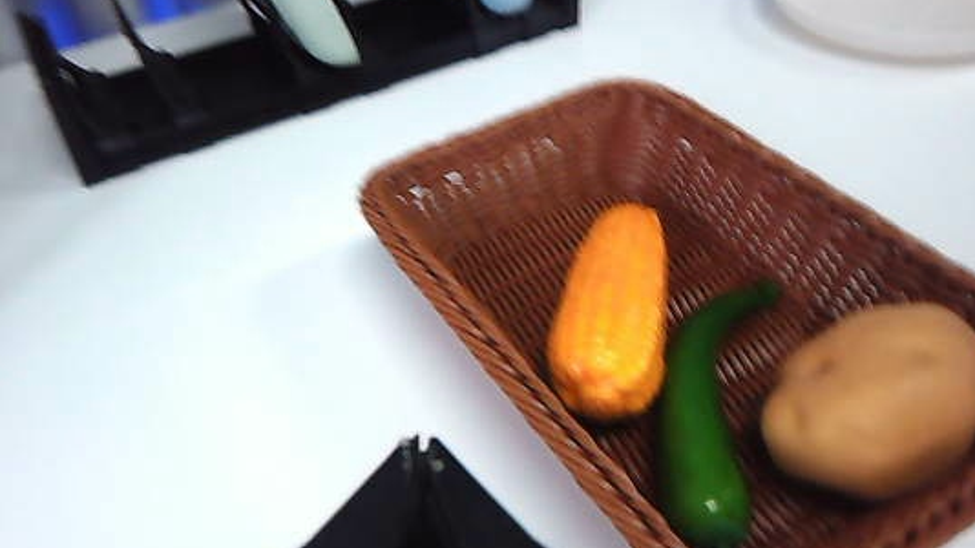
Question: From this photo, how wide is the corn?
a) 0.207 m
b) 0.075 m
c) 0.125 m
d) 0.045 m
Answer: d)

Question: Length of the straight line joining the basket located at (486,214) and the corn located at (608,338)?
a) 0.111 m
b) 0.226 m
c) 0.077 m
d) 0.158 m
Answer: d)

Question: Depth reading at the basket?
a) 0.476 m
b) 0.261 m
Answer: a)

